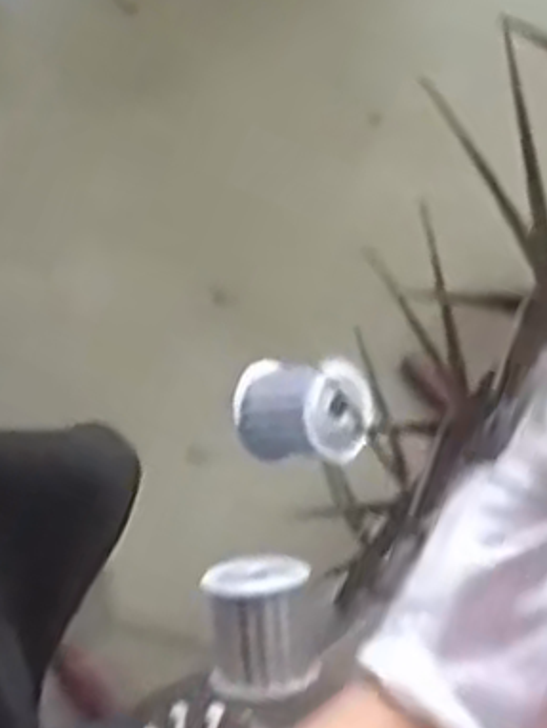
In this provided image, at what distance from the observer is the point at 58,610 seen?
19.67 inches

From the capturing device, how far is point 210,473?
0.763 metres

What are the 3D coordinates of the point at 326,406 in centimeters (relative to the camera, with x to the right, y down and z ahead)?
(2.6, 2.0, 60.0)

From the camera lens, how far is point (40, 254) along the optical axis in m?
0.817

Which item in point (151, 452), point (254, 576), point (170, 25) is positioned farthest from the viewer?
point (170, 25)

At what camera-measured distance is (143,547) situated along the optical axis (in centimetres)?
73.6

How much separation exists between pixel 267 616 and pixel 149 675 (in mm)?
164

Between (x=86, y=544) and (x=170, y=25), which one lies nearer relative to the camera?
(x=86, y=544)

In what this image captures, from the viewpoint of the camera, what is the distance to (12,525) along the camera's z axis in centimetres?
40.4

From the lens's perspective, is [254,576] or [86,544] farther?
[254,576]

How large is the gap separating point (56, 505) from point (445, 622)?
6.23 inches

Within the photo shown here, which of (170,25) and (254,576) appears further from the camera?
(170,25)

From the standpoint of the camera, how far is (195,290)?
814 mm

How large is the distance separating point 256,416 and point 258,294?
0.656 feet

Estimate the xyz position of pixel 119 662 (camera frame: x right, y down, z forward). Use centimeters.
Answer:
(-8.7, 16.6, 70.5)

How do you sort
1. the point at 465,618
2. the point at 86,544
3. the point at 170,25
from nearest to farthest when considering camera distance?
the point at 465,618, the point at 86,544, the point at 170,25

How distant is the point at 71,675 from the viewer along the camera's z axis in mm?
696

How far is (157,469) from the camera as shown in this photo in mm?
761

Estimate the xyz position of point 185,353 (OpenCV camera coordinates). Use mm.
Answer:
(-57, -7, 794)

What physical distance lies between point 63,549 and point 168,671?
261mm

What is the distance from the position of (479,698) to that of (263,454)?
30.9 centimetres

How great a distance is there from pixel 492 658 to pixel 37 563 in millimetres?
179

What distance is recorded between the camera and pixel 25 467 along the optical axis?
15.96 inches
